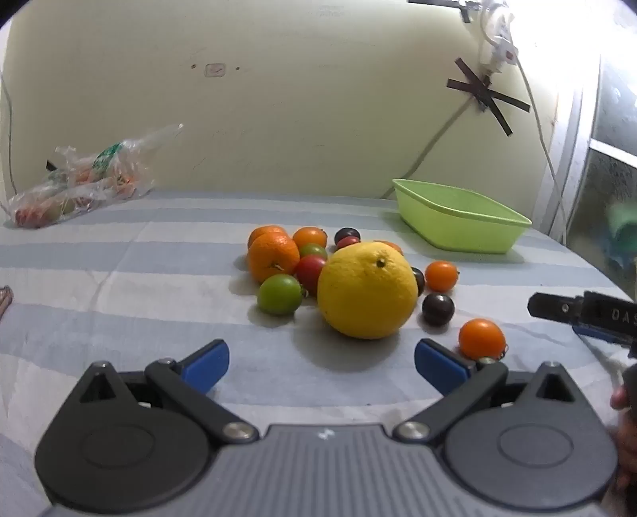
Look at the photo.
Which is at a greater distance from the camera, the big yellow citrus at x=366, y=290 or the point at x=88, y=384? big yellow citrus at x=366, y=290
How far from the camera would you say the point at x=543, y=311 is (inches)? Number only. 6.7
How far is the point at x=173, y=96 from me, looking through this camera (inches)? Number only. 15.3
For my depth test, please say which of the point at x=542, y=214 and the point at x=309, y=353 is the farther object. point at x=542, y=214
